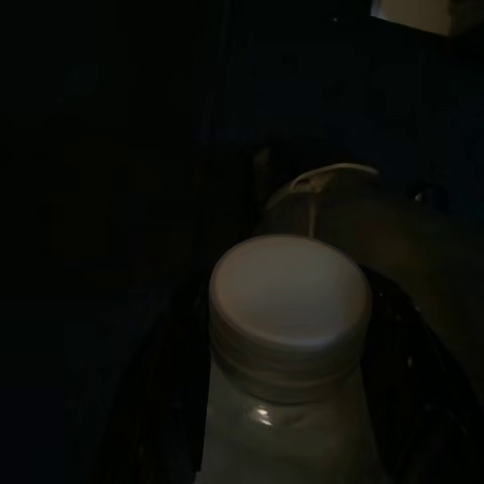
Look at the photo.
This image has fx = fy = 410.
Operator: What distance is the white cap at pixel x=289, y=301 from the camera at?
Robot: 8.5 centimeters.
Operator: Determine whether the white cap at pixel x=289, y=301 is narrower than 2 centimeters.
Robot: No.
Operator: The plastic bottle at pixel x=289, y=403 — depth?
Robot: 8.6 centimeters.
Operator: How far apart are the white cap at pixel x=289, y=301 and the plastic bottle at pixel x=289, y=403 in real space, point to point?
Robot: 2.2 centimeters.
